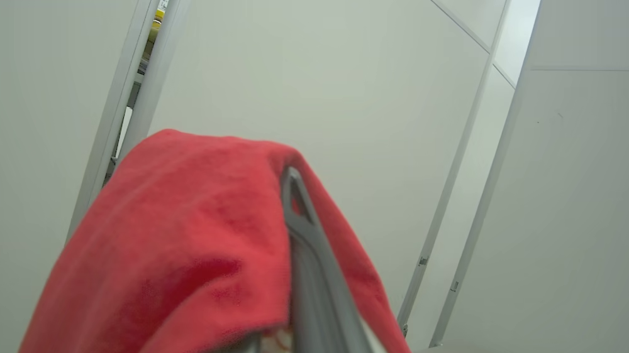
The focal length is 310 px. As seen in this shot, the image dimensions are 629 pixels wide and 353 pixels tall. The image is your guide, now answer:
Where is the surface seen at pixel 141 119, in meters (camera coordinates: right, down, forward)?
(-0.310, -0.101, 0.514)

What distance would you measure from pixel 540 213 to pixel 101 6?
1231mm

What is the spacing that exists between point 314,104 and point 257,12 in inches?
9.57

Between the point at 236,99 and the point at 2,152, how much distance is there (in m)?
0.396

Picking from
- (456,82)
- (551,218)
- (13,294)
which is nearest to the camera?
(13,294)

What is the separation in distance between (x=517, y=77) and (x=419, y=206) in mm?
573

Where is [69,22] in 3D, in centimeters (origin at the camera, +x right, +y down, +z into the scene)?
(-37.4, -23.6, 41.2)

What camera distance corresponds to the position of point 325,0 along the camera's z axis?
0.681 metres

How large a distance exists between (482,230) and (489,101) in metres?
0.459

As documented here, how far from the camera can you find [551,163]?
0.994 metres

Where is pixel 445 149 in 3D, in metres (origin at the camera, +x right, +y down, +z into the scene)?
(0.469, -0.098, 1.161)

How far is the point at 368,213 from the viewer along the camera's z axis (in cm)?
98.2

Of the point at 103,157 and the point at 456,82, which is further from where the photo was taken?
the point at 456,82

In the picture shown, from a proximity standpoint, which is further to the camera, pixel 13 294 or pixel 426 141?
pixel 426 141

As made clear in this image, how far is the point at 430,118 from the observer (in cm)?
105.2

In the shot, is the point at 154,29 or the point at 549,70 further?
the point at 549,70

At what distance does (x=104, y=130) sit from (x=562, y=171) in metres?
1.195

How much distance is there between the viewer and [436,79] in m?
1.017

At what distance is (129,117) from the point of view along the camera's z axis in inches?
19.96

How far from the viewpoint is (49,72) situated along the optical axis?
413 mm

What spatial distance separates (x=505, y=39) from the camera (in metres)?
1.139

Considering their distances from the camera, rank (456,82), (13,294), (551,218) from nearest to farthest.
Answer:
(13,294), (551,218), (456,82)

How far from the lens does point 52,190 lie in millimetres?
455
